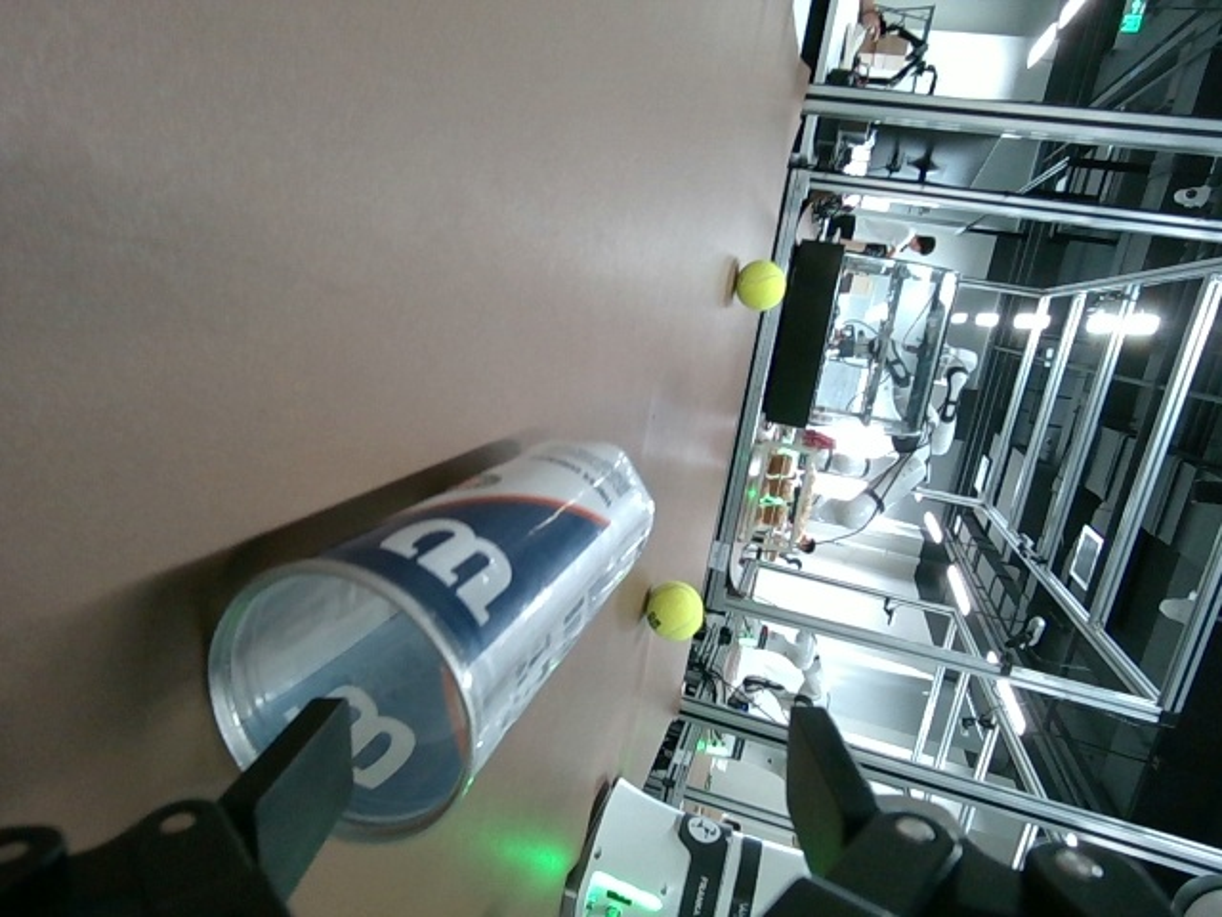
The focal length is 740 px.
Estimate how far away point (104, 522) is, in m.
0.150
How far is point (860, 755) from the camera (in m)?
1.433
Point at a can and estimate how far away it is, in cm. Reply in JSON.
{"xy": [440, 619], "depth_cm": 19.1}
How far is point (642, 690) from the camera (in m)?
0.978
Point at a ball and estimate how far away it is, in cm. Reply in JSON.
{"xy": [676, 606], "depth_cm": 84.6}
